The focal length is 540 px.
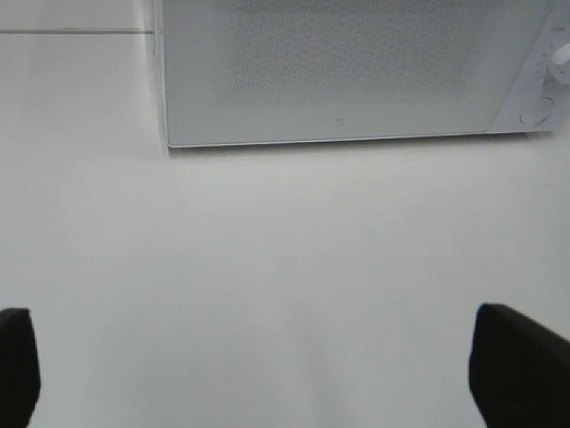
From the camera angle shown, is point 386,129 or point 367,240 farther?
point 386,129

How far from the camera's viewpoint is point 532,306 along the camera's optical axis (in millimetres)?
452

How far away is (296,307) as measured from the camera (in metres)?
0.423

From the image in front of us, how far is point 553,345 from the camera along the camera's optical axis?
101 millimetres

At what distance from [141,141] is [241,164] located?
0.103 metres

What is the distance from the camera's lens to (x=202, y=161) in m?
0.515

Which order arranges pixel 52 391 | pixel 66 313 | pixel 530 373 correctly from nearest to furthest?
pixel 530 373 → pixel 52 391 → pixel 66 313

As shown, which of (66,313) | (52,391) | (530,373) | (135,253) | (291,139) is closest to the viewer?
(530,373)

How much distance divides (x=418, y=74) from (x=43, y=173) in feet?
1.160

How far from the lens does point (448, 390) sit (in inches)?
15.54

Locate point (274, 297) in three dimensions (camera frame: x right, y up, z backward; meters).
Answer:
(-0.008, -0.066, -0.427)

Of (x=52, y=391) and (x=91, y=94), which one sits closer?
(x=52, y=391)

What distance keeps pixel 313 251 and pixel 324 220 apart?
1.51 inches

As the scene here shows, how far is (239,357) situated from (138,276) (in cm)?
10.5

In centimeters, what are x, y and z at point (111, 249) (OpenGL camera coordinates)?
(-14.2, -2.9, -43.8)

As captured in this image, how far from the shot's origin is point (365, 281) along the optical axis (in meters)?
0.447

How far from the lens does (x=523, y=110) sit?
0.556 meters

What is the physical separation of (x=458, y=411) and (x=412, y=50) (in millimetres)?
292

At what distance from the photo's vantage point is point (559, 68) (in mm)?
515

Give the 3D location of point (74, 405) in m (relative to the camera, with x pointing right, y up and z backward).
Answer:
(-0.139, -0.126, -0.354)

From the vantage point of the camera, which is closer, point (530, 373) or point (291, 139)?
point (530, 373)

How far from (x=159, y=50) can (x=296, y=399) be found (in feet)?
0.947

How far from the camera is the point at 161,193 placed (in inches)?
19.07
